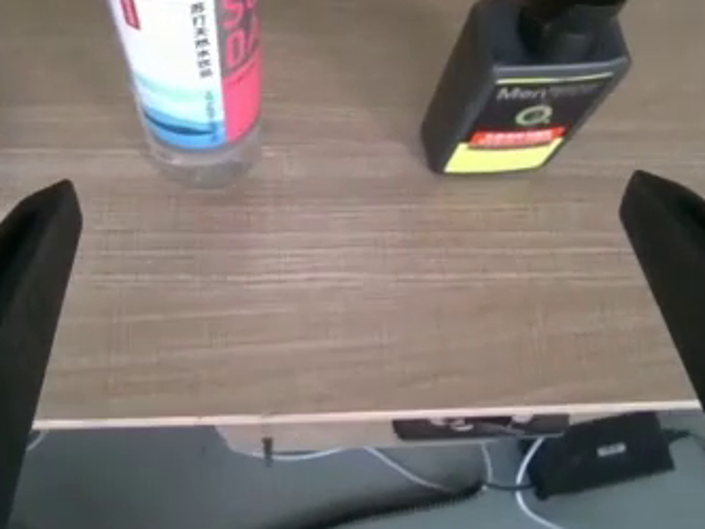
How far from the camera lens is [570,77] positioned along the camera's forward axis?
0.271 m

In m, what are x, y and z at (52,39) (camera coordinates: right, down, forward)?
(-0.167, -0.125, 0.366)

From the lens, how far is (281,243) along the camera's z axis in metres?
0.346

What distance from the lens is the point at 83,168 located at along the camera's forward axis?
34.4cm

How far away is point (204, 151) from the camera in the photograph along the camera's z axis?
12.04 inches

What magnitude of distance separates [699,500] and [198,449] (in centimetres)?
77.5

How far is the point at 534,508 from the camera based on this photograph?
108.0 centimetres

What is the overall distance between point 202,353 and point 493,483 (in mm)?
858

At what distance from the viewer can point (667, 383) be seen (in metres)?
0.352

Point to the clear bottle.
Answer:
(179, 15)

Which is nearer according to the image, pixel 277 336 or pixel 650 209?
pixel 650 209

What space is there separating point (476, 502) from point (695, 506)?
34.7 cm

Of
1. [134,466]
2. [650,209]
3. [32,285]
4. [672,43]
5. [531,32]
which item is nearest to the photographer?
[32,285]

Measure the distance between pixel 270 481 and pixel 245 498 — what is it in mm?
44

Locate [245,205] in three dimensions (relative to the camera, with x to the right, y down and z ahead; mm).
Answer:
(-55, -31, 349)

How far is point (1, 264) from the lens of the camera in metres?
0.090

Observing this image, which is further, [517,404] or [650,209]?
[517,404]

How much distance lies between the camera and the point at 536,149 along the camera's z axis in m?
0.343
